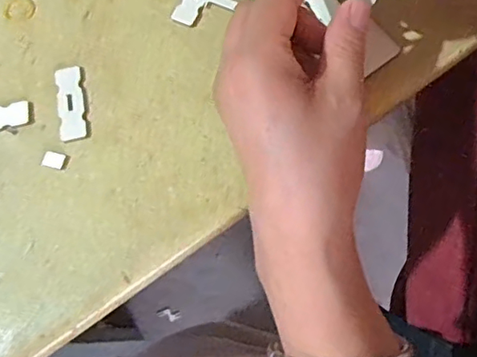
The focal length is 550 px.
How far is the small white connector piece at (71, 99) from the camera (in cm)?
33.5
